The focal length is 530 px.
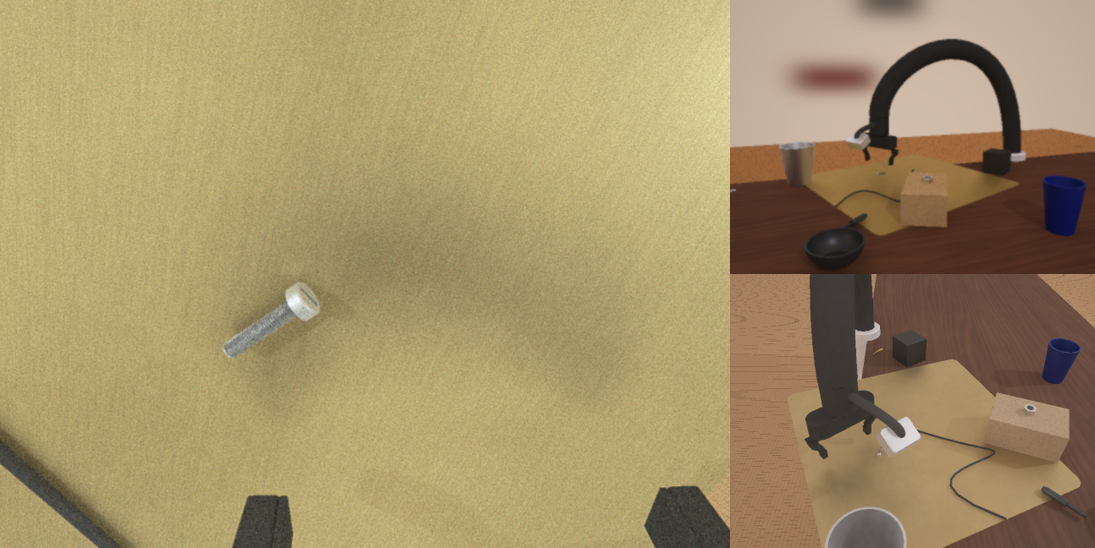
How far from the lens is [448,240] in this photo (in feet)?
0.35

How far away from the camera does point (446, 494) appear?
14.6 centimetres

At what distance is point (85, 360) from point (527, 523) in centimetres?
12.7

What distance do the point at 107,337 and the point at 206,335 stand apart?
21mm

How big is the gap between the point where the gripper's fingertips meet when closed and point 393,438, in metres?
0.03

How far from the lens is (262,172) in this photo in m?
0.10

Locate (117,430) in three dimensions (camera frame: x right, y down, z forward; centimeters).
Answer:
(-6.1, 3.9, 12.9)

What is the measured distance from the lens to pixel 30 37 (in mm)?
85

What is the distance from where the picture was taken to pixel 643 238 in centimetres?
10.7

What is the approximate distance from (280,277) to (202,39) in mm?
46

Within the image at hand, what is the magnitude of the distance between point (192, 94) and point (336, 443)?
89 millimetres

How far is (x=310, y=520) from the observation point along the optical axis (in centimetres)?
14.9

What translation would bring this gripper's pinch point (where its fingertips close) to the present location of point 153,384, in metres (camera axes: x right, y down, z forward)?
(-0.073, -0.027, 0.005)

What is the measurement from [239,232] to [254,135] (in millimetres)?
20

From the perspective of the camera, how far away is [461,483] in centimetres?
14.4

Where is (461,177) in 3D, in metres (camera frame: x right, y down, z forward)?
(0.018, -0.018, 0.099)

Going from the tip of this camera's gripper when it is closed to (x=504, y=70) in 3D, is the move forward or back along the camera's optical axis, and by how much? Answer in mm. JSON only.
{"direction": "back", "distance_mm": 27}

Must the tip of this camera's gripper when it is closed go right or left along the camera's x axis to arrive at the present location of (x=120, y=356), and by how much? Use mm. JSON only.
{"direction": "left", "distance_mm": 78}

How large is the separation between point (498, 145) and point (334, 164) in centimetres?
3.0

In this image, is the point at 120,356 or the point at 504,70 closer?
the point at 504,70

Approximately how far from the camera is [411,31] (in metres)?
0.09

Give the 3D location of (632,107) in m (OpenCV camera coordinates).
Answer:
(0.048, -0.030, 0.094)

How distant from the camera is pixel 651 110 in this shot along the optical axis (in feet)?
0.31

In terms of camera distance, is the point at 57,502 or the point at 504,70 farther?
the point at 57,502

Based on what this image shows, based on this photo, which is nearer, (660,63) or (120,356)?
(660,63)
